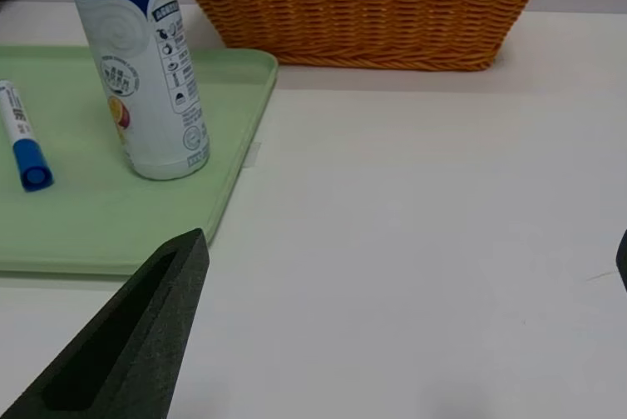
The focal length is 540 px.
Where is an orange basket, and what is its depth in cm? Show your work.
Pixel: (367, 16)
Edge pixels: (208, 18), (517, 18)
Apparent size = 517 - 208 = 309 px
Real size ≈ 24.1 cm
Depth = focal length × real size / apparent size = 540 × 24.1 / 309 = 42.1 cm
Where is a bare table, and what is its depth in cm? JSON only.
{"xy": [451, 215], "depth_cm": 30.2}
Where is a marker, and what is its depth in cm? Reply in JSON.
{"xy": [21, 132], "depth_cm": 33.5}
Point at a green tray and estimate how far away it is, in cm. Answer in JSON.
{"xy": [78, 225], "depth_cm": 29.0}
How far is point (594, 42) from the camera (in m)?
0.50
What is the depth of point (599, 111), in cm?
39.8
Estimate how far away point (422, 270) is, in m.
0.27
